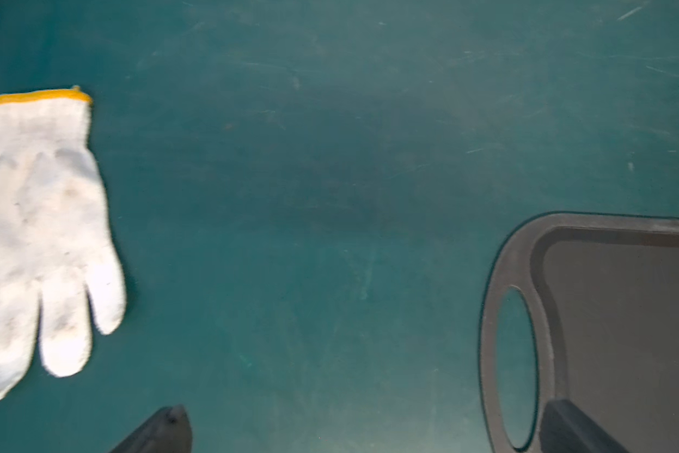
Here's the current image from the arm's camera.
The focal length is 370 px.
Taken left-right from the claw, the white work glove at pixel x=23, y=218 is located 245 mm to the left.
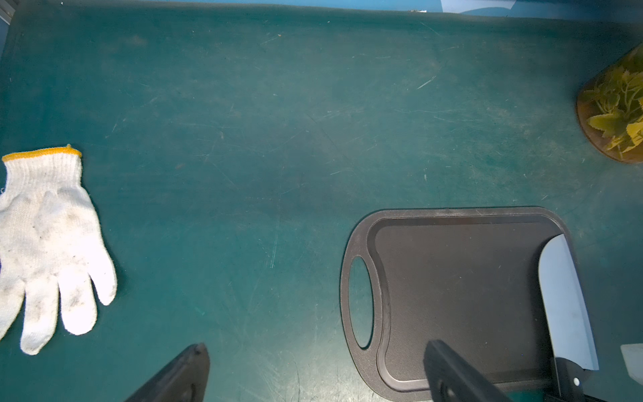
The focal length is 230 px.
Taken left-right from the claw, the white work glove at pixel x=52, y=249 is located 287 mm to the left.
